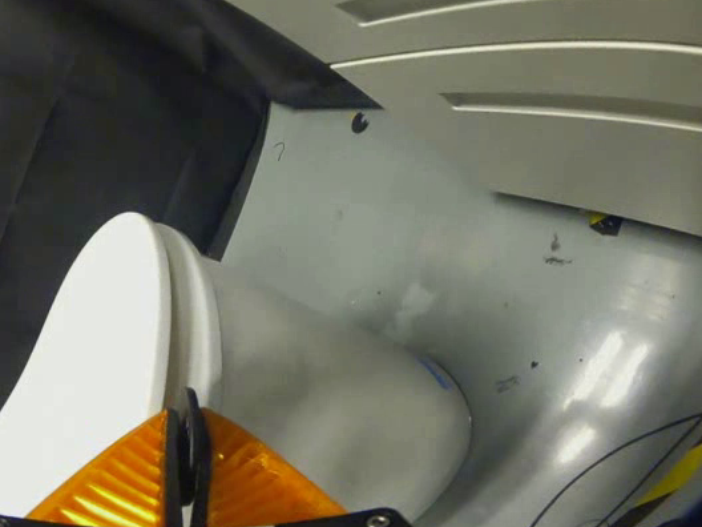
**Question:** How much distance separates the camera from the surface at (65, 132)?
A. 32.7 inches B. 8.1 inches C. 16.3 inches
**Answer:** A.

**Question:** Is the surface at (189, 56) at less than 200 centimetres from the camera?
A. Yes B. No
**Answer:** A.

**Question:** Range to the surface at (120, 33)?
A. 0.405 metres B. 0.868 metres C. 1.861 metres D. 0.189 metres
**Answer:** B.

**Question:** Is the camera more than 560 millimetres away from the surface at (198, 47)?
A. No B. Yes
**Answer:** B.

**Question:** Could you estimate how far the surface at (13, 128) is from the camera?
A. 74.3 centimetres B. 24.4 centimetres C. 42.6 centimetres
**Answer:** A.

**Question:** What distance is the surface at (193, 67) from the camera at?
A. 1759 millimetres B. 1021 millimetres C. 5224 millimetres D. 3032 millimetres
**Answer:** B.

